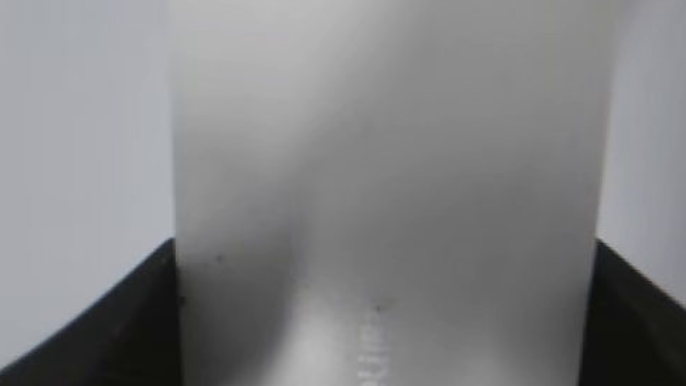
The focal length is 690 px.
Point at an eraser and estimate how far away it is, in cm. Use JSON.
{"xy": [387, 134], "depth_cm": 9.5}
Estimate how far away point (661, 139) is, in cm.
21.2
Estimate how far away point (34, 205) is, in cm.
23.6
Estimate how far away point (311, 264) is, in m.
0.098
